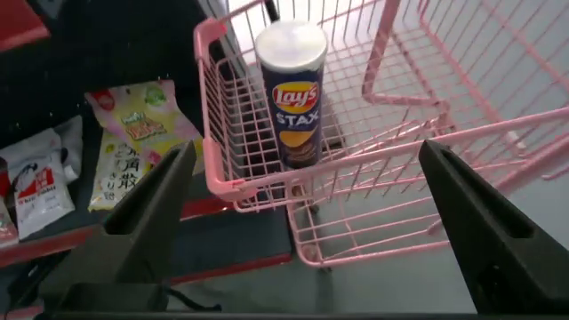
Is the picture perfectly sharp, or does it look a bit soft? It looks a bit soft and grainy rather than perfectly sharp.
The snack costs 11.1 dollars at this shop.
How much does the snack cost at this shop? The snack costs 11.1 dollars.
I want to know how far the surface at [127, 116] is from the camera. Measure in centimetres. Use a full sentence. The camera is separated from the surface at [127, 116] by 49.0 cm.
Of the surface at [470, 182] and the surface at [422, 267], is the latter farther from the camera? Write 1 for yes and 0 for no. 1
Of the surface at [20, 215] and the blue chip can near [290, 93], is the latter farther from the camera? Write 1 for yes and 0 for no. 0
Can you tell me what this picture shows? A gripper's dark fingers frame a pink wire rack holding a Lay's Stax can, with snack-like packets on a dark shelf to the left.
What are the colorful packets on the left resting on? They are resting on a dark shelf with a red front edge.
